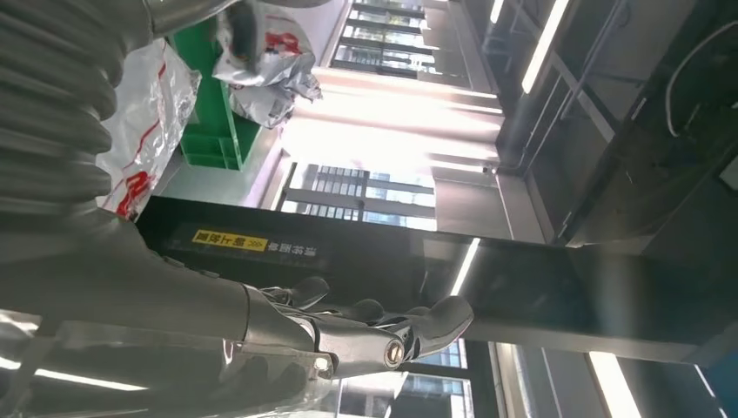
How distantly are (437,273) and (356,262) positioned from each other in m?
0.102

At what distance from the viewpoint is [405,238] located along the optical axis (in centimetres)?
50.1

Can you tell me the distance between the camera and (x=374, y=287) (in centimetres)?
44.1

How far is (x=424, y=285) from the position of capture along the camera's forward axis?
452 millimetres

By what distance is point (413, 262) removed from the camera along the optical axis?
0.474m

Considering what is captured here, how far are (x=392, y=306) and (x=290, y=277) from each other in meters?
0.124

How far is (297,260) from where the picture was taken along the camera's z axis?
1.493 feet

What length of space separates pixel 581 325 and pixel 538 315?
2.04 inches

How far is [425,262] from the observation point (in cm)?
47.6

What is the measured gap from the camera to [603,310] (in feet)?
1.491

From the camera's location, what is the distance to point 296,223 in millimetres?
499

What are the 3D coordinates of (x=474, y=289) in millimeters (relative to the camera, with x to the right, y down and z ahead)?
(131, 92, 457)

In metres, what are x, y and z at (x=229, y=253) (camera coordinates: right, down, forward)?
(-0.167, 0.048, 0.451)

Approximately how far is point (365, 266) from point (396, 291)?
1.91 inches

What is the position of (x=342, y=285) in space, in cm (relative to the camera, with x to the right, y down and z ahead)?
(-3.0, 8.3, 43.9)

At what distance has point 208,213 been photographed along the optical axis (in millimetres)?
494
